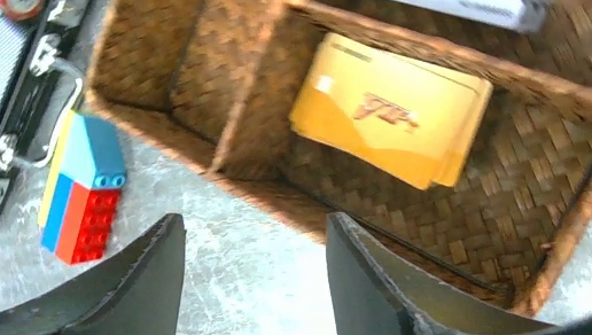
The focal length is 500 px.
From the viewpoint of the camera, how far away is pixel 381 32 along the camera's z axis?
217mm

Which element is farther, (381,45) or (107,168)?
(107,168)

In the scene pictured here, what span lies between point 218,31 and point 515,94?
194mm

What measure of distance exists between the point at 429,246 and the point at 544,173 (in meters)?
0.068

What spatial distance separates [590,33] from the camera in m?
0.247

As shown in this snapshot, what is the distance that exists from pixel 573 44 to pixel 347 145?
0.119 m

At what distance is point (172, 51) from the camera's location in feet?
1.118

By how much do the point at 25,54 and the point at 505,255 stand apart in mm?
371

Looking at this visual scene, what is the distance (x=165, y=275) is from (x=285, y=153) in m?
0.193

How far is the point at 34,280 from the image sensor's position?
17.07 inches

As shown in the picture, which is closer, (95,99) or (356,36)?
(356,36)

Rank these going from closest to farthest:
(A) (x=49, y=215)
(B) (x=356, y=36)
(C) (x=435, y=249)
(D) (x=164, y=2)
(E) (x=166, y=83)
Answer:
1. (B) (x=356, y=36)
2. (C) (x=435, y=249)
3. (D) (x=164, y=2)
4. (E) (x=166, y=83)
5. (A) (x=49, y=215)

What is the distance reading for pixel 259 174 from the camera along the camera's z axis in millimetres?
288

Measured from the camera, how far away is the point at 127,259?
10.1cm

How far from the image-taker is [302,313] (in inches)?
12.44

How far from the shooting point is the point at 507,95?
10.35 inches

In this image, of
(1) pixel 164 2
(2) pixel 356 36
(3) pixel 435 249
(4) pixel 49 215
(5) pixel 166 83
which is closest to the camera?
(2) pixel 356 36

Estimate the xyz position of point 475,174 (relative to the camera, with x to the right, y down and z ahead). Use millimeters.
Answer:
(94, 4, 269)

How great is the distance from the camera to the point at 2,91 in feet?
1.343

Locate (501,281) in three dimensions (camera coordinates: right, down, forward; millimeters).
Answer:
(104, 58, 260)

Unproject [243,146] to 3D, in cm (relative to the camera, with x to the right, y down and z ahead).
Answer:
(-2.8, -1.1, 25.8)

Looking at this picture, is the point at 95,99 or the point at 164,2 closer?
the point at 95,99

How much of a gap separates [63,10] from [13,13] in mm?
68
